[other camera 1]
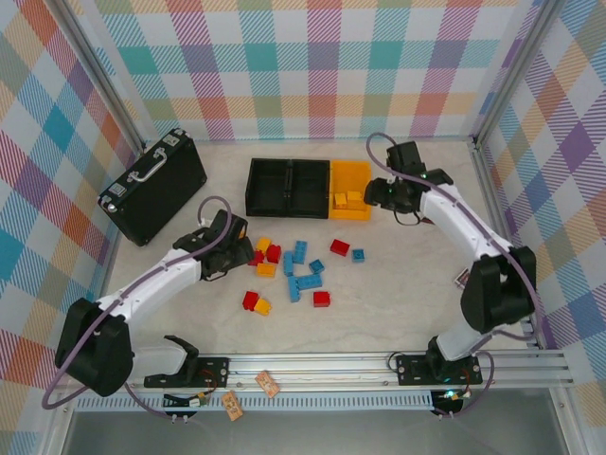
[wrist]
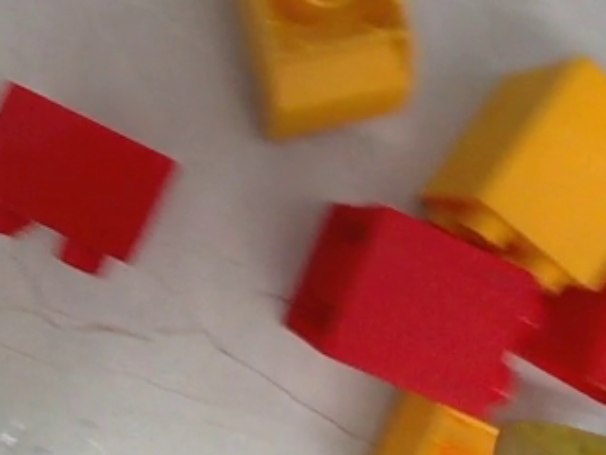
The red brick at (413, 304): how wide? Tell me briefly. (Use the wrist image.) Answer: About 3.2 cm.
